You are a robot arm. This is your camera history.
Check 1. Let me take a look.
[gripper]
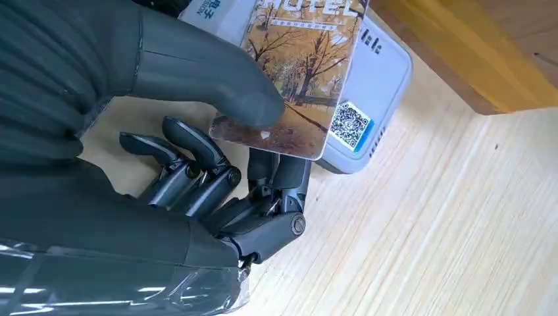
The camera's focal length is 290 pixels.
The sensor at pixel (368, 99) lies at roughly 0.179 metres from the camera.
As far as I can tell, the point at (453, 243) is 0.246 metres from the camera.
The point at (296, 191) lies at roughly 0.130 metres from the camera.
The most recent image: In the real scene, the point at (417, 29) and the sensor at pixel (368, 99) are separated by 0.077 metres, point to point.
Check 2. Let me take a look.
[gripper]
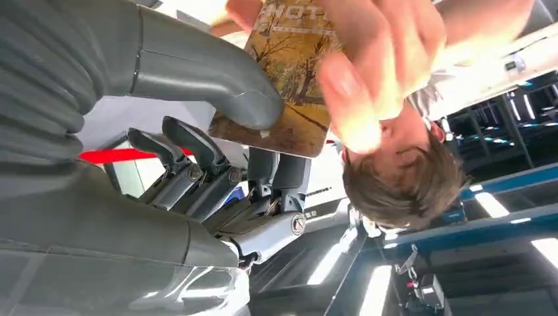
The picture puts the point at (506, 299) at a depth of 2.528 metres.
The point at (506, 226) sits 2.982 metres from the camera.
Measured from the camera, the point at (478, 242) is 3.125 metres away.
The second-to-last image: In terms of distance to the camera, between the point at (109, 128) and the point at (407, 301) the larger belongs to the point at (407, 301).
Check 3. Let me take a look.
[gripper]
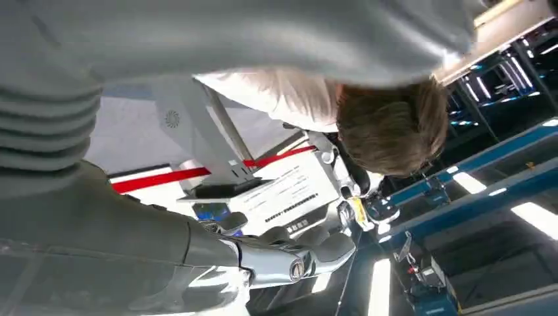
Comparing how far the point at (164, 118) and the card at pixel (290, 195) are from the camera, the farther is the card at pixel (290, 195).
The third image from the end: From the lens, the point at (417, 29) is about 0.206 metres away.
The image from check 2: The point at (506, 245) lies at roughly 2.958 metres from the camera.
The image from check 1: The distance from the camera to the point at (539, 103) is 0.195 metres.
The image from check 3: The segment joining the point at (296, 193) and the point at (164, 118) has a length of 5.172 metres.
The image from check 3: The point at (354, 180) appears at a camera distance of 1.805 metres.
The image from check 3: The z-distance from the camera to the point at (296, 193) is 6.454 metres.
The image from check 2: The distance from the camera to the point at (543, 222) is 2.920 metres.
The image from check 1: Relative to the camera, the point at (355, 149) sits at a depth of 0.177 metres.
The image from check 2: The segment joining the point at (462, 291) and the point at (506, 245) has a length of 0.738 metres.
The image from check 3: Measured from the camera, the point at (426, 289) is 1.939 metres away.
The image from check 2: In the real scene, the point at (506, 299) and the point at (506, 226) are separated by 0.796 metres, point to point.
